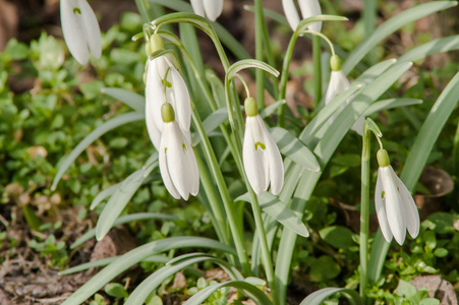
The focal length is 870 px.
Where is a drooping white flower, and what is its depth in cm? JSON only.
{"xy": [261, 154], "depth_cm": 23.6}
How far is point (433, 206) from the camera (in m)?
0.331
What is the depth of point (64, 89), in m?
0.410
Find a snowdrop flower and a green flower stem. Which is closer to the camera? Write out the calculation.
Snowdrop flower: pixel (165, 93), depth ~ 23.4 cm
Green flower stem: pixel (225, 195), depth ~ 27.7 cm
Compare the depths: 23.4 < 27.7
Answer: snowdrop flower
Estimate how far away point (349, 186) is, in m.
0.340
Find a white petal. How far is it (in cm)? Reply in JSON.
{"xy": [273, 160], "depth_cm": 23.5}
